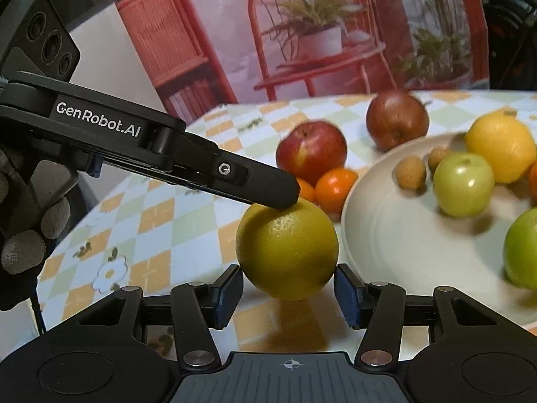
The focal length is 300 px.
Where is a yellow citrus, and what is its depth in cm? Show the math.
Location: (287, 251)
Opposite edges: (237, 257), (338, 244)
Size in pixels = √((338 - 237)² + (257 - 244)²) = 102 px
Real size ≈ 4.8 cm
Distance from the camera = focal length · real size / size in pixels = 300 · 4.8 / 102 = 14.1 cm
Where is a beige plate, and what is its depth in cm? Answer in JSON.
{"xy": [397, 238], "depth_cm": 20.6}
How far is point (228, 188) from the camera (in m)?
0.127
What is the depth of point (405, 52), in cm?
89.8
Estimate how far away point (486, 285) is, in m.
0.149
